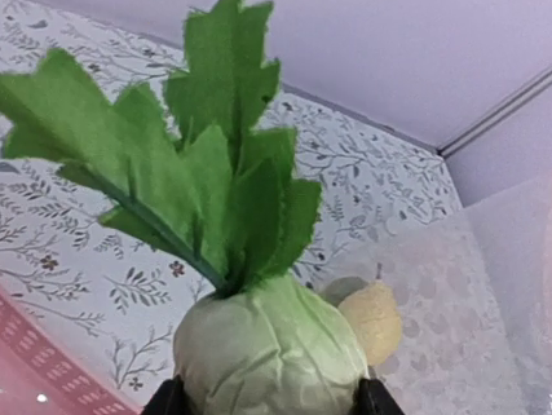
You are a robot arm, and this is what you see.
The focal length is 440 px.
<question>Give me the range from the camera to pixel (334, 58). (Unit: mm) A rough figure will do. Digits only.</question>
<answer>703</answer>
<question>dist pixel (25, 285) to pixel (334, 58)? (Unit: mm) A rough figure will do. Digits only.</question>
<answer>580</answer>
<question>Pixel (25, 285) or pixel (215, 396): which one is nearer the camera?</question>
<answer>pixel (215, 396)</answer>
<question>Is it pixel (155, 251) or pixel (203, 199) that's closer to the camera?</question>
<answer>pixel (203, 199)</answer>
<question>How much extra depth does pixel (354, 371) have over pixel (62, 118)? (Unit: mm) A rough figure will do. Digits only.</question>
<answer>20</answer>
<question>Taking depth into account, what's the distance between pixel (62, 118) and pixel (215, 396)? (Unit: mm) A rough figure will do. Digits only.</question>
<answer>58</answer>
